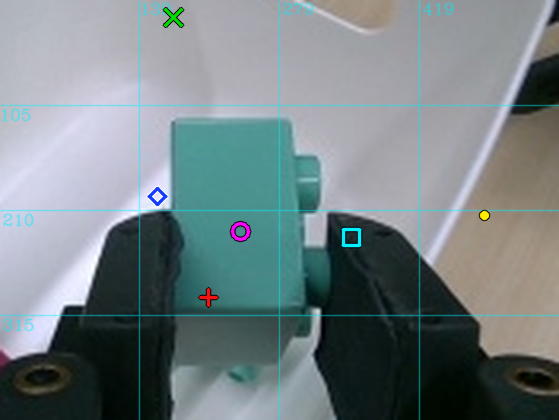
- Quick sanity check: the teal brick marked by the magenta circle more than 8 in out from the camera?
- No.
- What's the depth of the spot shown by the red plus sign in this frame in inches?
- 4.0 in.
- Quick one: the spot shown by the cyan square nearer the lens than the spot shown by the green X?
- Yes.
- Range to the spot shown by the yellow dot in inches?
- 14.3 in.
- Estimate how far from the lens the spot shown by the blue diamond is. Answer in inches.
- 12.8 in.
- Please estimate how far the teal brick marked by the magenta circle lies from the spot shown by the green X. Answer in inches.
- 9.4 in.
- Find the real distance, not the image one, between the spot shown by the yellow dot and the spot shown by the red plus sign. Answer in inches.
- 11.2 in.
